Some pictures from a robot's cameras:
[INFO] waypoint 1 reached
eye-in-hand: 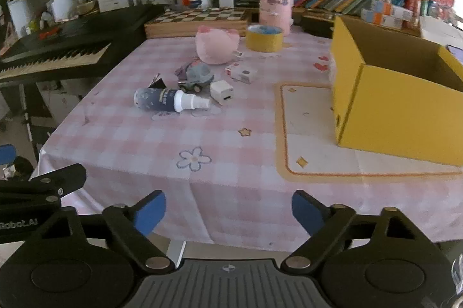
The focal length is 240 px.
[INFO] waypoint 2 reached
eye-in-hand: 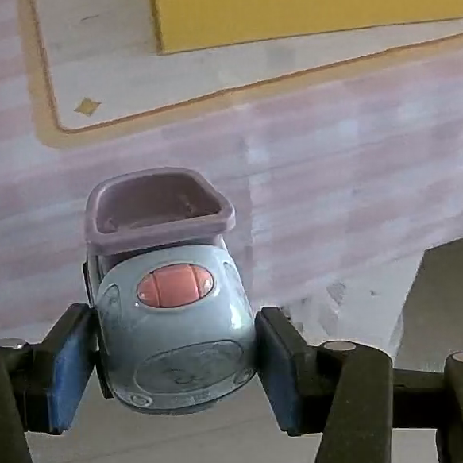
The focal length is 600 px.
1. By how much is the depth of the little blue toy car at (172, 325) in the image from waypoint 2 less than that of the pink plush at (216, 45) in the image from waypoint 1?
0.294 m
